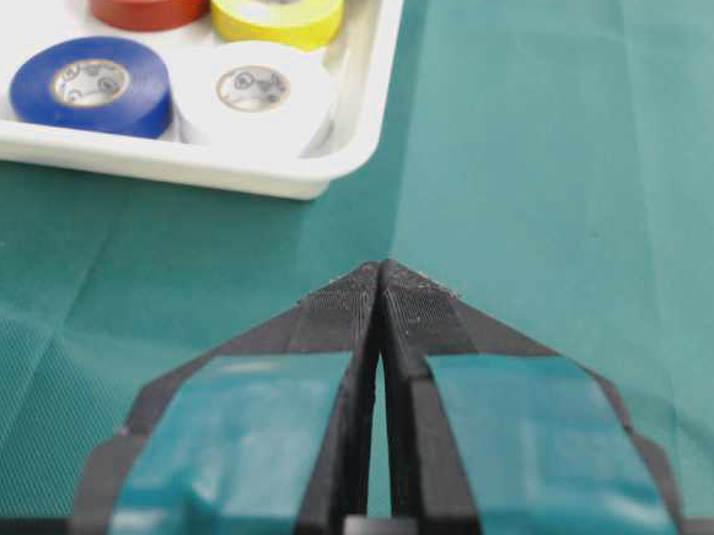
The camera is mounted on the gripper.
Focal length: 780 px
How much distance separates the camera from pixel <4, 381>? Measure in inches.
10.0

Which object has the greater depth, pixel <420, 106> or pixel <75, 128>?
pixel <420, 106>

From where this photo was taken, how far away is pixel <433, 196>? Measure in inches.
12.7

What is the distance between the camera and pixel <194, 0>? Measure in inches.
15.0

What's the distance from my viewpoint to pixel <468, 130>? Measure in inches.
13.9

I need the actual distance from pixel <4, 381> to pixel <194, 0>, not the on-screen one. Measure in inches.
8.4

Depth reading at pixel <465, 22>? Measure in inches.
16.1

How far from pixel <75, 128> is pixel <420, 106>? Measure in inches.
6.0

